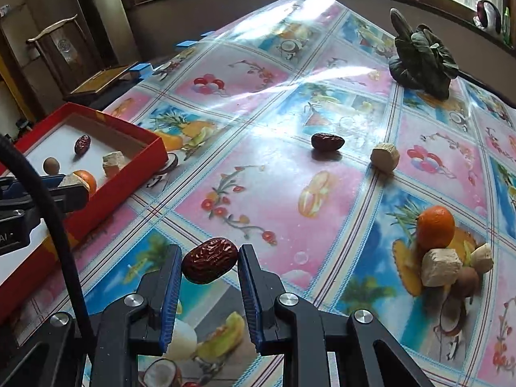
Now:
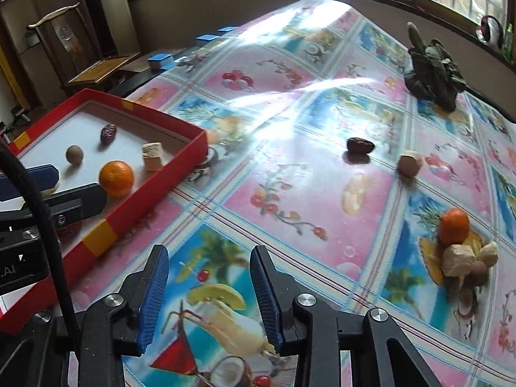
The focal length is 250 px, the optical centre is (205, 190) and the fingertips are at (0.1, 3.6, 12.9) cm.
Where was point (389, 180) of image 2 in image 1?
[359, 177]
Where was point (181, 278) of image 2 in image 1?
[127, 280]
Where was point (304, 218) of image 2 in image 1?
[254, 221]
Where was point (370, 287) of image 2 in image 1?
[323, 298]
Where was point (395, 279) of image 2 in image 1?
[356, 289]
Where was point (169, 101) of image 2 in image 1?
[142, 109]
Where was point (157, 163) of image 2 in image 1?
[115, 171]
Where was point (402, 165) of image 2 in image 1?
[375, 160]
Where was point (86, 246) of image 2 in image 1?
[47, 250]
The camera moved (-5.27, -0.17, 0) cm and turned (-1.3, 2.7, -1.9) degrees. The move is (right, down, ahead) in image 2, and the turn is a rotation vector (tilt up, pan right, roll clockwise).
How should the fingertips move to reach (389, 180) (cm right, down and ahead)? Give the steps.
Match in image 1: (359, 177)
Lens distortion: too large to triangulate
Depth ≈ 19.6 cm
Right of the camera ≈ 18.1 cm
Down from the camera ≈ -1.0 cm
From the fingertips = (right, down, depth) − fingertips = (18.1, -1.0, 19.6) − (0.1, 3.6, 12.9) = (18.0, -4.6, 6.7) cm
Between the fingers? no
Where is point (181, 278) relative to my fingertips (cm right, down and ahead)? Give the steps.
Match in image 1: (127, 280)
Lens distortion: too large to triangulate
Depth ≈ 17.4 cm
Right of the camera ≈ -1.8 cm
Down from the camera ≈ 6.5 cm
From the fingertips = (right, down, depth) − fingertips = (-1.8, 6.5, 17.4) − (0.1, 3.6, 12.9) = (-1.9, 2.9, 4.5) cm
Between the fingers? no
